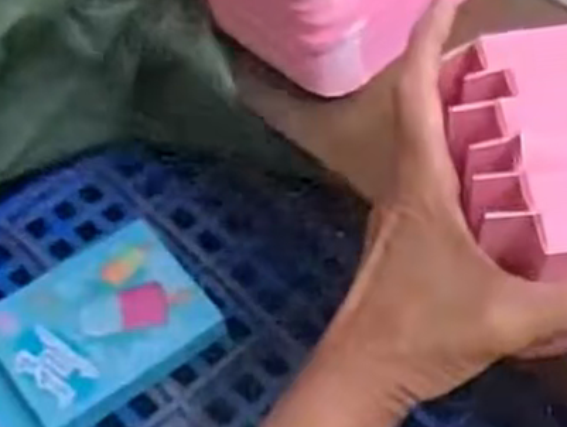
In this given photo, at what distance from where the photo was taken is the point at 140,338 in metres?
0.538

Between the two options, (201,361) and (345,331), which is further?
(201,361)

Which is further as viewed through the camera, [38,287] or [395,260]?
[38,287]

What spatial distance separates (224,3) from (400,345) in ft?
0.693

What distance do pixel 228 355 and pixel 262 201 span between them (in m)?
0.109

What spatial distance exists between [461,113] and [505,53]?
37 mm

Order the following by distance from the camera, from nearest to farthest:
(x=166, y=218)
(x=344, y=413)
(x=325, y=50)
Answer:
(x=344, y=413)
(x=325, y=50)
(x=166, y=218)

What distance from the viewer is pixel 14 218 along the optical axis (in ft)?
2.054

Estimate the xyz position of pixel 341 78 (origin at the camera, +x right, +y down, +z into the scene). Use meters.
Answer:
(0.027, -0.064, 0.484)

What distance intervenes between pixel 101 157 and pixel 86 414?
18.3cm

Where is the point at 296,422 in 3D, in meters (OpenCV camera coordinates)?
(0.005, 0.075, 0.372)

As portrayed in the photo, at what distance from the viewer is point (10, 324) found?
0.543m

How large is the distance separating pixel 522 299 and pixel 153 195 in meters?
0.318

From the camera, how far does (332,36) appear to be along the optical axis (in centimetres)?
46.1

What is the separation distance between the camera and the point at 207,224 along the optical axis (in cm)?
61.6

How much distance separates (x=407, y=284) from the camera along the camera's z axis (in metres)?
0.379

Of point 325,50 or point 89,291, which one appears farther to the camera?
point 89,291

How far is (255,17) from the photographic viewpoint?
48.6 cm

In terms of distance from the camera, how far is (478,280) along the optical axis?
0.366 meters

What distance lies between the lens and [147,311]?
1.782 feet

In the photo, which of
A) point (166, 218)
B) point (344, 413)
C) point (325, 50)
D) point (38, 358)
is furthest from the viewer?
point (166, 218)

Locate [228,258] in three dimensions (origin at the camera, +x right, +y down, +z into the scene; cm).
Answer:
(-3.1, 2.6, 59.8)

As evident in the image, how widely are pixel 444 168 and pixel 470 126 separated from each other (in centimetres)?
1.9
